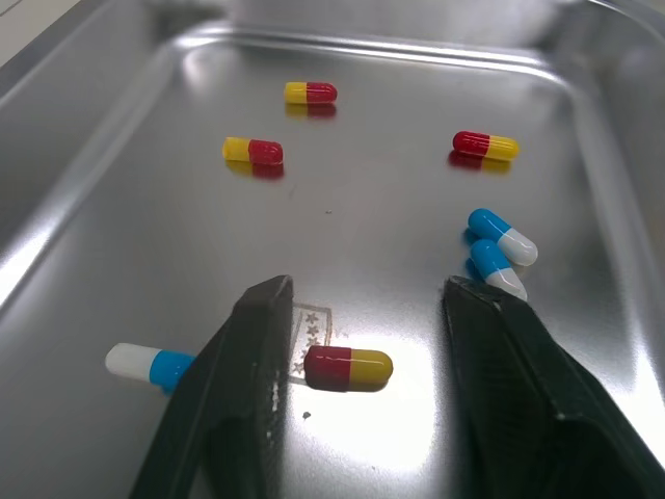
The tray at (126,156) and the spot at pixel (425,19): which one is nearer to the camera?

The tray at (126,156).

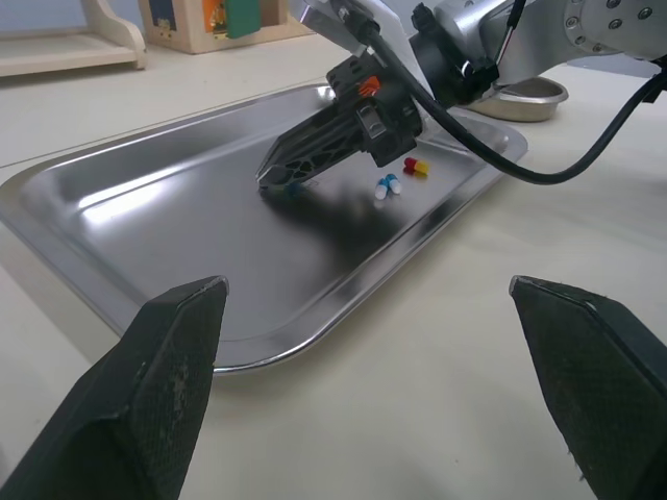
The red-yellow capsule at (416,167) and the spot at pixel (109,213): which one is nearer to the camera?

The spot at pixel (109,213).

